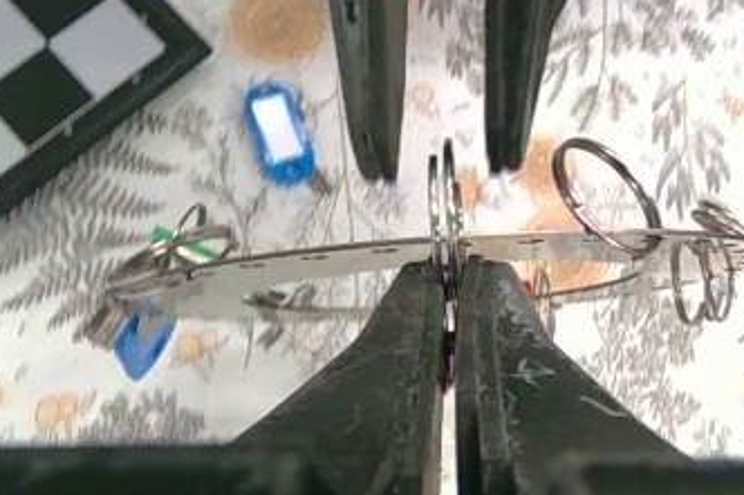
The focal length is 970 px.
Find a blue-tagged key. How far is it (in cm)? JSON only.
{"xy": [285, 142], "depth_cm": 42.4}
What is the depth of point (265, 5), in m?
0.456
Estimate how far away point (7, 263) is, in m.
0.403
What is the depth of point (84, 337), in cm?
39.5
